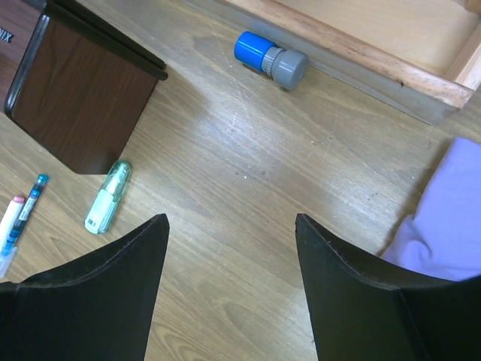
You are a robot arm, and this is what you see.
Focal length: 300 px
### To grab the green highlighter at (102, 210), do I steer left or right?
left

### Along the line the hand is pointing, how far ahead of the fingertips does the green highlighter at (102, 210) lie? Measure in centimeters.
10.0 centimeters

